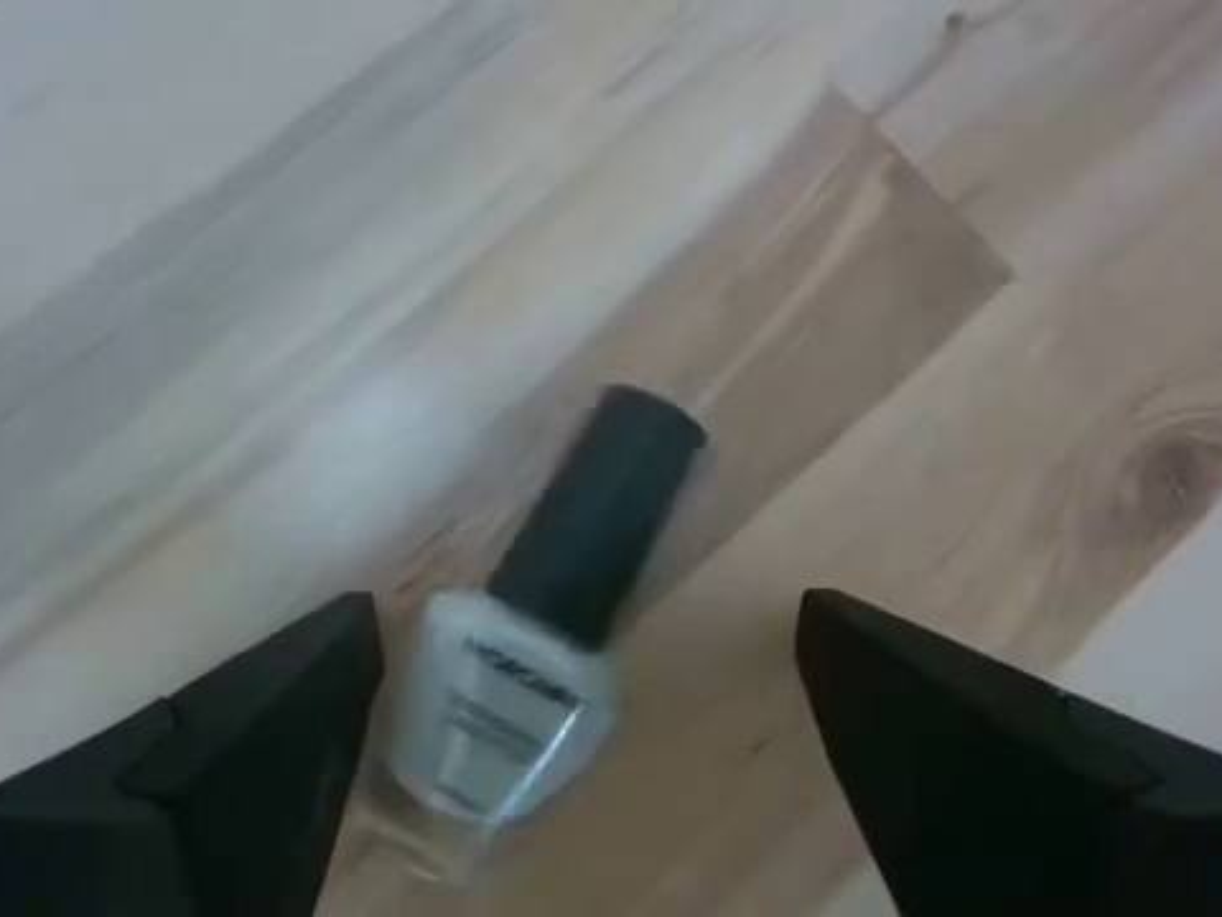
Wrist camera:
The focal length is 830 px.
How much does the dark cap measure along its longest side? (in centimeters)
3.4cm

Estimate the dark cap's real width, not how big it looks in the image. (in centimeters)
1.6cm

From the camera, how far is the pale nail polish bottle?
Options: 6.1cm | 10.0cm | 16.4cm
10.0cm

